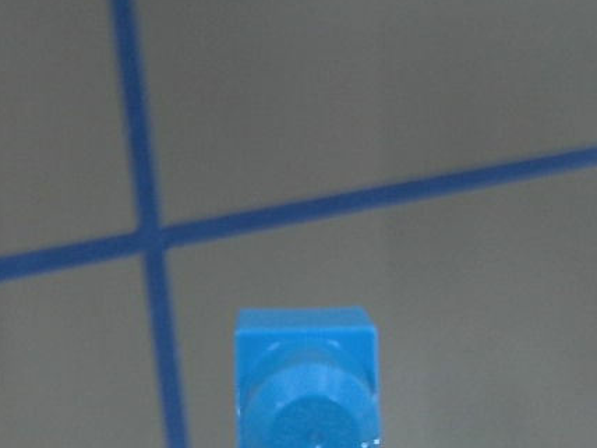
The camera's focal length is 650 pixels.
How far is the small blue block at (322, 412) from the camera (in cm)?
14.9
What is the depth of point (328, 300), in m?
0.319
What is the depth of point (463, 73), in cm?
33.0
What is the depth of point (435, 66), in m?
0.325
